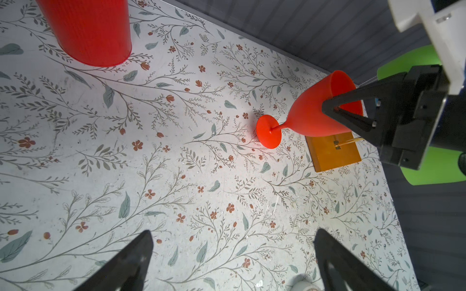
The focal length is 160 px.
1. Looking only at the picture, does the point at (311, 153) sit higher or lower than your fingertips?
Higher.
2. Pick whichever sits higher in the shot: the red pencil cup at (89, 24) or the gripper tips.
The red pencil cup at (89, 24).
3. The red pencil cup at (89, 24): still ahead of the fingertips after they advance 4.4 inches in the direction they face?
Yes.
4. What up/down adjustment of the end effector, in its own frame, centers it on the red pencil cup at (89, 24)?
4.9 inches up.
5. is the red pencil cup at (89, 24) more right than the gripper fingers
No.
